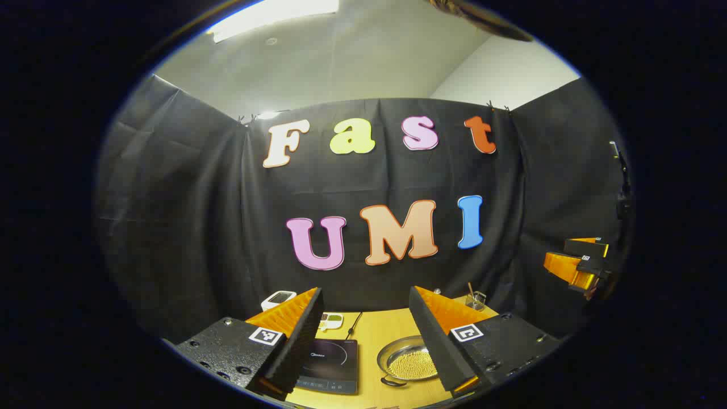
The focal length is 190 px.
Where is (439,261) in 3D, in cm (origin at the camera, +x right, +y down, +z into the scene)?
(37.0, 29.6, 79.4)

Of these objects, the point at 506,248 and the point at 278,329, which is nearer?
the point at 278,329

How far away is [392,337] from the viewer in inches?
21.63

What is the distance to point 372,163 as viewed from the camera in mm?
807

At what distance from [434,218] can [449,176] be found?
0.244 meters

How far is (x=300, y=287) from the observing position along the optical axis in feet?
2.669

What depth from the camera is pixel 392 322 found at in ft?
2.186

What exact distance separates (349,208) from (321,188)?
6.63 inches

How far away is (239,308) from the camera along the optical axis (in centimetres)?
68.0

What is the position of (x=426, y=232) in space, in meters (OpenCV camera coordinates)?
(0.286, 0.128, 0.785)

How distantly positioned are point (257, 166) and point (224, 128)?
38.5 centimetres

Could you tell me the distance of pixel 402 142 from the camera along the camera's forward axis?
802mm

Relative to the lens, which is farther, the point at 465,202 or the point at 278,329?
the point at 465,202

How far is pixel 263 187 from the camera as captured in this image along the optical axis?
833 millimetres

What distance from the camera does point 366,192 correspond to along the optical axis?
80.2cm

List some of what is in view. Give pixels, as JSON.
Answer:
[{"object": "flat black glass induction cooktop", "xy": [330, 363]}]

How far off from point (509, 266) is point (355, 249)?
899 mm
